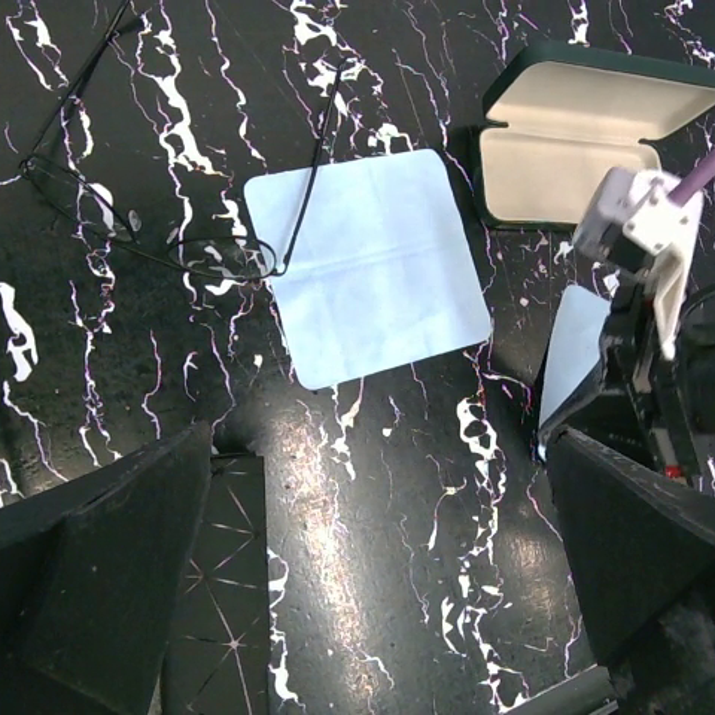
The case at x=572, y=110 lies to the gripper's right.
From the end effector fingertips to the light blue cloth at x=377, y=294 it is 23.1 centimeters.
